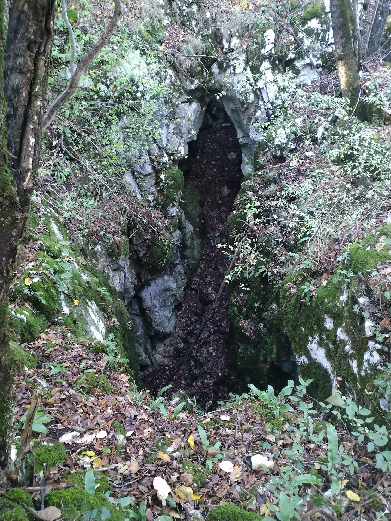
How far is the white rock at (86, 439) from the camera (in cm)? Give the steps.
Edge pixels: (77, 440), (94, 438)
Physical size ≈ 9.9 cm
Apparent size = √((94 - 77)² + (440 - 438)²) = 17 px
Focal length ≈ 350 px
Depth = focal length × physical size / apparent size = 350 × 9.9 / 17 = 203.8 cm
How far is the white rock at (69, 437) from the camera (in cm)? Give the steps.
Edge pixels: (59, 439), (80, 434)
Physical size ≈ 12.5 cm
Apparent size = √((80 - 59)² + (439 - 434)²) = 22 px
Depth = focal length × physical size / apparent size = 350 × 12.5 / 22 = 198.9 cm
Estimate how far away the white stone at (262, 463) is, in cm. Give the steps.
Edge pixels: (251, 462), (274, 462)
Physical size ≈ 12.7 cm
Apparent size = 274 - 251 = 23 px
Depth = focal length × physical size / apparent size = 350 × 12.7 / 23 = 193.3 cm
